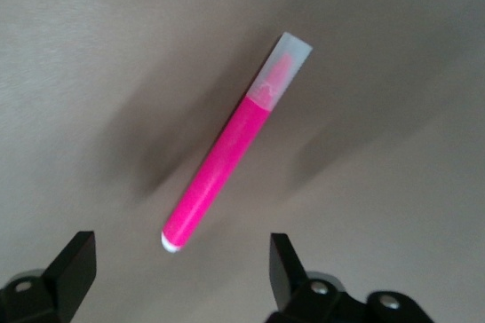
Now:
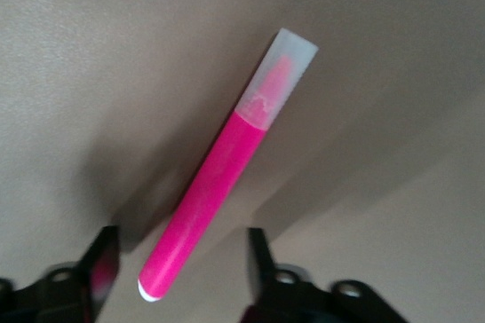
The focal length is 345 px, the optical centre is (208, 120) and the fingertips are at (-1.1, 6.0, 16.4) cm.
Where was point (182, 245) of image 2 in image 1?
[201, 202]
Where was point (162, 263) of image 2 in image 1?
[183, 217]
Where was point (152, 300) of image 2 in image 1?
[174, 249]
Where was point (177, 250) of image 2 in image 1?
[197, 206]
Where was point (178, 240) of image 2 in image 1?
[198, 198]
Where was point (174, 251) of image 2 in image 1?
[194, 207]
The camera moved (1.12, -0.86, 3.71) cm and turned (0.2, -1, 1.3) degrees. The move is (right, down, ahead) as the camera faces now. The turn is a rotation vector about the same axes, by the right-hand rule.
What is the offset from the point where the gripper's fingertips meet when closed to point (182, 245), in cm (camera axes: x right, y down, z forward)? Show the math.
Match in image 1: (201, 202)
Lens distortion: small
Without the rotation = (201, 202) rotated by (-0.2, 1, -1.3) degrees = (209, 203)
Shift in y = 203 − 245 = -42 px
Pixels from centre = 203 − 120 = 83 px
Depth = (focal length × move down − pixels from centre × move ahead) ÷ shift = (345 × (-0.86) − 83 × 3.71) ÷ (-42) = (-296.7 − 307.93) ÷ (-42) = -604.63 ÷ (-42) = 14.4 cm
Right of the camera = (x − centre x) × depth ÷ focal length = (182 − 208) × 14.4 ÷ 345 = -1.1 cm
Down from the camera = (y − centre y) × depth ÷ focal length = (245 − 120) × 14.4 ÷ 345 = 5.2 cm
Offset = (right, down, depth) − fingertips = (-1.1, 5.2, 14.4) − (-1.1, 6.0, 16.4) = (0.0, -0.8, -2.0) cm
Between the fingers? yes
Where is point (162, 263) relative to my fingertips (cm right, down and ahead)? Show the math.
Match in image 1: (183, 217)
Lens distortion: small
Without the rotation = (183, 217) rotated by (-0.2, 1, -1.3) degrees = (191, 219)
Shift in y = 219 − 263 = -44 px
Pixels from centre = 219 − 120 = 99 px
Depth = (focal length × move down − pixels from centre × move ahead) ÷ shift = (345 × (-0.86) − 99 × 3.71) ÷ (-44) = (-296.7 − 367.29) ÷ (-44) = -663.99 ÷ (-44) = 15.1 cm
Right of the camera = (x − centre x) × depth ÷ focal length = (162 − 208) × 15.1 ÷ 345 = -2.0 cm
Down from the camera = (y − centre y) × depth ÷ focal length = (263 − 120) × 15.1 ÷ 345 = 6.3 cm
Offset = (right, down, depth) − fingertips = (-2.0, 6.3, 15.1) − (-1.1, 6.0, 16.4) = (-0.9, 0.3, -1.3) cm
Between the fingers? yes
